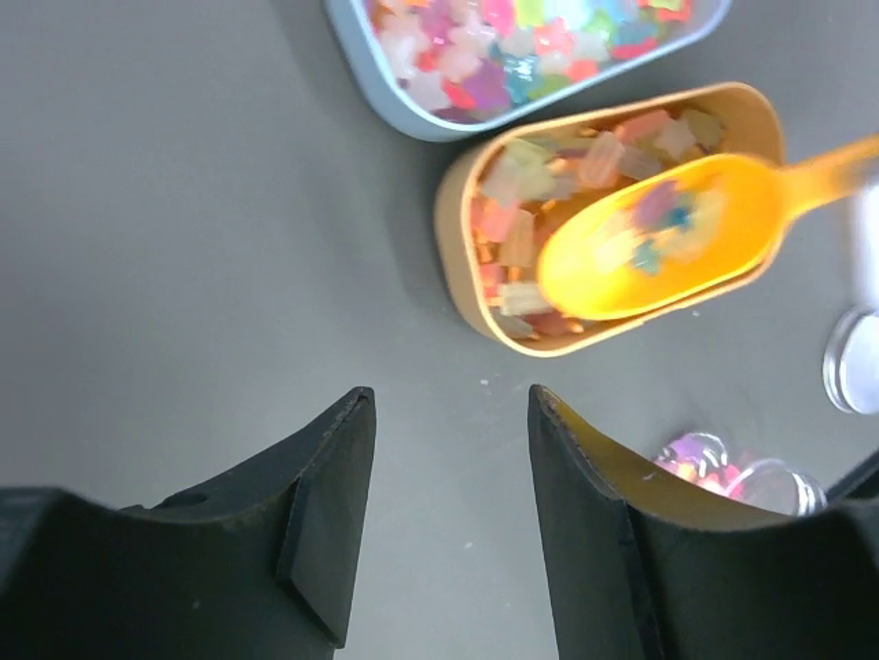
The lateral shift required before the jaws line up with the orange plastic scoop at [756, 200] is 5.8 inches to the right.
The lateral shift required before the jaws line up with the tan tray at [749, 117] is 6.2 inches to the right.
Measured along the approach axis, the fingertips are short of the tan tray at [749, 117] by 7.4 inches.
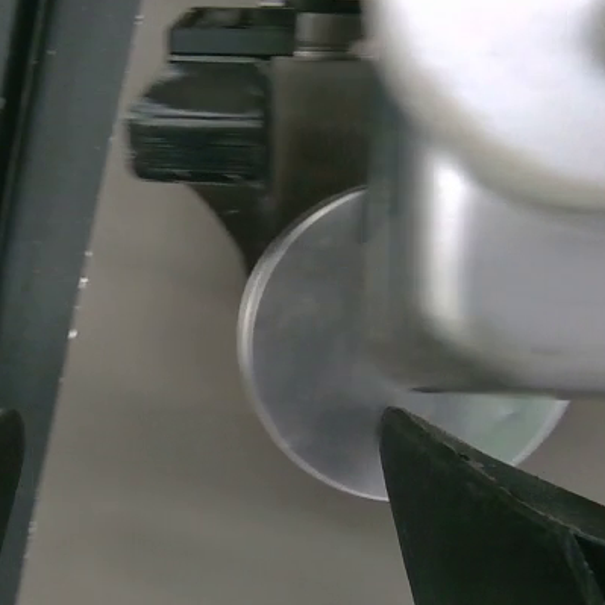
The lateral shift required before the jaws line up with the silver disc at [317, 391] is 1.2 inches to the right.
